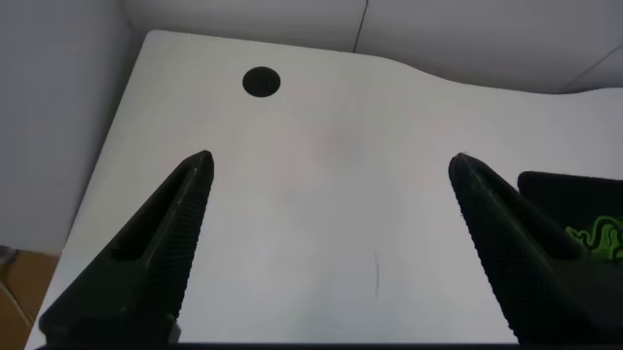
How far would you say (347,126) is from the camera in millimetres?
472

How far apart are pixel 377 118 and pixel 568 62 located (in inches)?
13.88

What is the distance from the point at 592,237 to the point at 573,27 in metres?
0.311

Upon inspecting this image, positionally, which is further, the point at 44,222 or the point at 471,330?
the point at 471,330

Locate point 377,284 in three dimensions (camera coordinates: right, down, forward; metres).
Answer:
(0.088, 0.136, 0.387)

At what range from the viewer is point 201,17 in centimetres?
51.8

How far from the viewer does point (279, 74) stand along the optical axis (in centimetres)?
50.2

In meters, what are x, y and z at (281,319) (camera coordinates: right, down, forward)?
(-0.027, 0.169, 0.364)

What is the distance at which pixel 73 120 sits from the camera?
391mm

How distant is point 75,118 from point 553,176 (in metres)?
0.666

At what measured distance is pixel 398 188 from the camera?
43.9 centimetres

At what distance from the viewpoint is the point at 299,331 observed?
0.361 metres

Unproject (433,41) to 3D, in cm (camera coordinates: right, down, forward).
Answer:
(21.5, -22.3, 52.5)

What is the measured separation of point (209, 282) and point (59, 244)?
186mm

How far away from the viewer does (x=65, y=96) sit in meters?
0.378

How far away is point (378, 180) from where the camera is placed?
1.448ft

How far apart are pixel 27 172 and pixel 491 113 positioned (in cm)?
61.9

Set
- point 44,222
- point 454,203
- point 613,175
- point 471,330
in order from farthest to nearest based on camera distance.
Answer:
point 613,175 > point 454,203 > point 471,330 > point 44,222

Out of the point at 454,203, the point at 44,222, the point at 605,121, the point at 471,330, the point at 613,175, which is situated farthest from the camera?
the point at 605,121

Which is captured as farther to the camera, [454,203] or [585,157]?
[585,157]

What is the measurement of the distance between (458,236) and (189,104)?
42.4cm

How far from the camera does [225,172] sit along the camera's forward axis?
1.414 ft

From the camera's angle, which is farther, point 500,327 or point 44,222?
point 500,327
